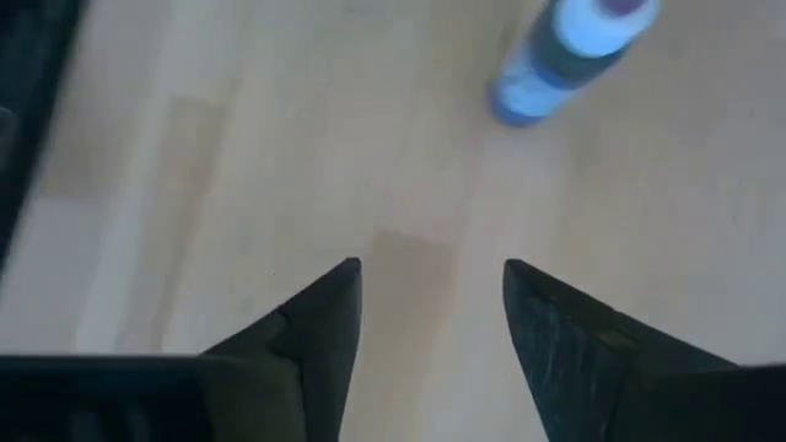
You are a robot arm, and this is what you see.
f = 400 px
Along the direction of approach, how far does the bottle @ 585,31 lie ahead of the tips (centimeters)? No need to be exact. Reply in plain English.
Depth-wise, along the approach, the bottle @ 585,31 lies in front of the fingers by 6 cm.

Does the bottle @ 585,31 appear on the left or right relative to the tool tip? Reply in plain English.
To bring the tool in line with the bottle @ 585,31, nudge it right.

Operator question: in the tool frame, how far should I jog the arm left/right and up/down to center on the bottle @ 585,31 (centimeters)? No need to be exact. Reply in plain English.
The alignment correction needed for the bottle @ 585,31 in the tool frame is 6 cm to the right and 7 cm up.

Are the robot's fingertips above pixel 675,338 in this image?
Yes.

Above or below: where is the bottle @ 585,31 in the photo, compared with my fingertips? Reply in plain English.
The bottle @ 585,31 appears above the fingertips in the photo.

